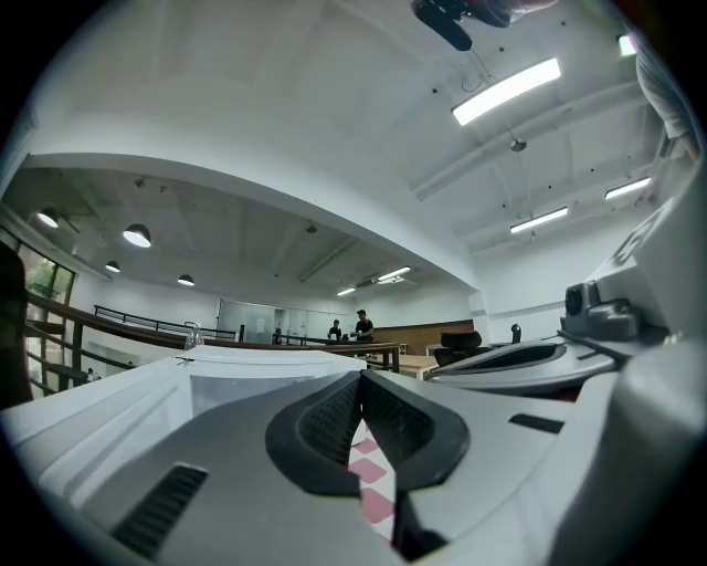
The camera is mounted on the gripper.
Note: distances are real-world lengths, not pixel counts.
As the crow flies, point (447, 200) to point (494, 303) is 2.89 m.
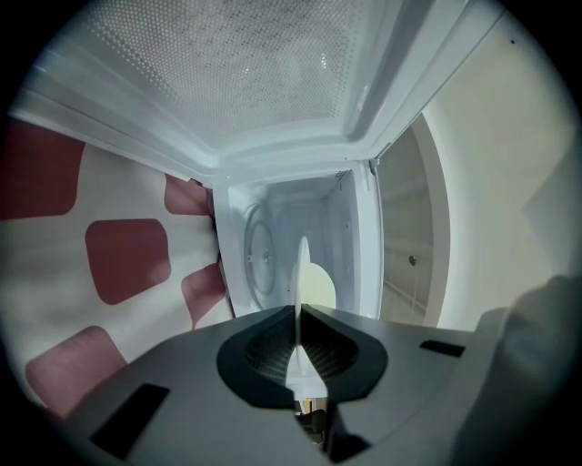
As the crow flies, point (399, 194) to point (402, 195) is 0.10 m.
